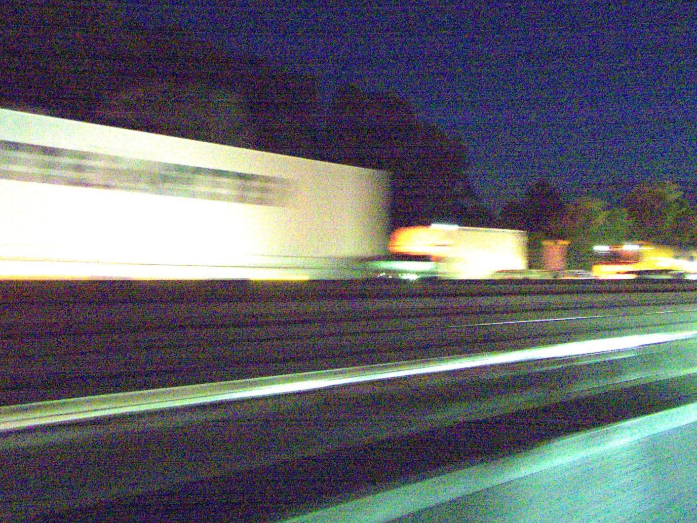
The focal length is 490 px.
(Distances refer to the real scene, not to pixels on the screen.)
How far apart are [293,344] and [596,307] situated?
488cm

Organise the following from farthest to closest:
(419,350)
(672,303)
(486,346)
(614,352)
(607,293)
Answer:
(672,303)
(614,352)
(607,293)
(486,346)
(419,350)

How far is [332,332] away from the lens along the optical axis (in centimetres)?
444

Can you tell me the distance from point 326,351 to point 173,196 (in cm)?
751

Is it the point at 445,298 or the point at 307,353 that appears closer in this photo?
the point at 307,353

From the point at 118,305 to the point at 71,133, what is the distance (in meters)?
7.74

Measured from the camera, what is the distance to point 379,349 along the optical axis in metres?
4.83

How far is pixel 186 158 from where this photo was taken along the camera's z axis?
35.3ft

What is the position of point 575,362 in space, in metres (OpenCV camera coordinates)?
(3.23, 1.39, 7.20)

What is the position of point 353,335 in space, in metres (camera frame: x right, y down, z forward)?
(0.03, 0.66, 4.56)

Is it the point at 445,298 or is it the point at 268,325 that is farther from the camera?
the point at 445,298

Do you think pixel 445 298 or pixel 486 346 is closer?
pixel 445 298

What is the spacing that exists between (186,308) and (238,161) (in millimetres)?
8471

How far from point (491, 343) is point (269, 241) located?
290 inches

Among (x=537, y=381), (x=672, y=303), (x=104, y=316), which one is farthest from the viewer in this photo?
(x=672, y=303)

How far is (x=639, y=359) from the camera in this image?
772cm

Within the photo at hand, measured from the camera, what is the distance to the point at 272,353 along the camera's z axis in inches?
162

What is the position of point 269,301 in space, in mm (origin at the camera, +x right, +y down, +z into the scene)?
(-665, 318, 3999)

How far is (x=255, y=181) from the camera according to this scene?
11817mm

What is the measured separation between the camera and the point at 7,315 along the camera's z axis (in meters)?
2.97

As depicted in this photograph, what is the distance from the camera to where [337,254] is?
43.4 ft

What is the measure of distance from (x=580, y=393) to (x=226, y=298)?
14.2ft

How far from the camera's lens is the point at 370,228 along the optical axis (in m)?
13.8
